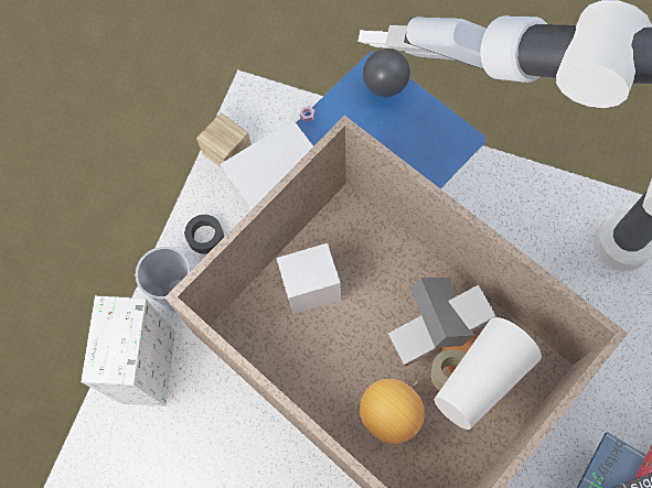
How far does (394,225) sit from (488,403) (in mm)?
305

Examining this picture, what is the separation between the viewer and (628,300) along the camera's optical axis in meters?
1.028

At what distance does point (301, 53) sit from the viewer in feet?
7.133

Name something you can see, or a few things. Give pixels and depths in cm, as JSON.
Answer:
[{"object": "block", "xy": [440, 312], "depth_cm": 93.4}, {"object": "cup", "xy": [487, 372], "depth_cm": 85.0}, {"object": "box", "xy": [310, 278], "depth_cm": 96.2}]

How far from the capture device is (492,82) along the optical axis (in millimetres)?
2126

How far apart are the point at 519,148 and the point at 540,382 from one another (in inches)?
46.17

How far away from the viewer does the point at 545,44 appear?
0.661 metres

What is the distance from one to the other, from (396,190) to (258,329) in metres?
0.254

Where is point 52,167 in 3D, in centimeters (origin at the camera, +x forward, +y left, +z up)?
(207.6, 72.4, 20.1)

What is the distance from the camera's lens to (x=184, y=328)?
103.1cm

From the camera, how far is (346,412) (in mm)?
982

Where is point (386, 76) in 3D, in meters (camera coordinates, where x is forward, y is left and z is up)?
(1.081, -0.083, 0.229)

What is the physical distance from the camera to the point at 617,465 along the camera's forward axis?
89.8 centimetres

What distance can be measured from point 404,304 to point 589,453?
0.289 metres

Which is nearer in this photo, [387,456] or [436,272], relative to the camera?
[387,456]

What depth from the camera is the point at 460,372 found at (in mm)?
860

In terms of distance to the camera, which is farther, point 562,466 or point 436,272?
point 436,272
